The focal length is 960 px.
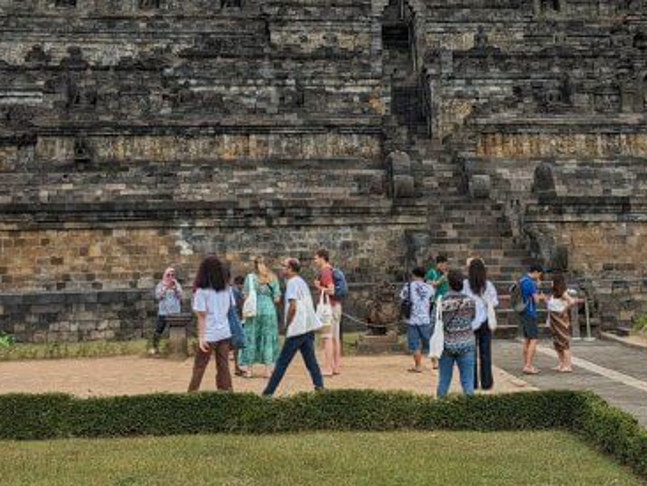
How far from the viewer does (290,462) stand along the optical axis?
30.3ft

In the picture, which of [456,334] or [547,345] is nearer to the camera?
[456,334]

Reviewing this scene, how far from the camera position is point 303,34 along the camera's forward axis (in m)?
39.1

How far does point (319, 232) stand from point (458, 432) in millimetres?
12402

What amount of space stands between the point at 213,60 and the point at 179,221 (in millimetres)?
13004

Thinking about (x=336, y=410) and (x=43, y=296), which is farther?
(x=43, y=296)

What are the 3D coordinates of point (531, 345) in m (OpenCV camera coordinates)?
(3.20, 1.56, 14.85)

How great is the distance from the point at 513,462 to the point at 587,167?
1877 cm

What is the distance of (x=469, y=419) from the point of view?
10.7 meters

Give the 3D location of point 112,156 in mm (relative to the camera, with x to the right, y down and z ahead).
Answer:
(-5769, -2408, 26639)

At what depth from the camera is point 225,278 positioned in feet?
39.7

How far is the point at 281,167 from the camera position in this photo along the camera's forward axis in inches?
1022

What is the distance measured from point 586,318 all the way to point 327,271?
733 cm

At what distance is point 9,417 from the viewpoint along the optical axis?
425 inches

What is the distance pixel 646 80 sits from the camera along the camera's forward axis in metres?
31.3

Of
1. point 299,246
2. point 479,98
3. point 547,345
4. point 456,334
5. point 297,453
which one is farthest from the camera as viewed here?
point 479,98

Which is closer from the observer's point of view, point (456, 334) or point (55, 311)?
point (456, 334)

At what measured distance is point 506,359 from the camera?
16.5 m

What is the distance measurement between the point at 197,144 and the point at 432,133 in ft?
28.7

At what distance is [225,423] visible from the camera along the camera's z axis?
1084 centimetres

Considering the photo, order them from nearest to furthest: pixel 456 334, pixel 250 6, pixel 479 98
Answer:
pixel 456 334 < pixel 479 98 < pixel 250 6

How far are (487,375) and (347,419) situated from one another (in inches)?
109

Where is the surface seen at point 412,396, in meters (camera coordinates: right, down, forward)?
(1.01, 1.69, 10.91)
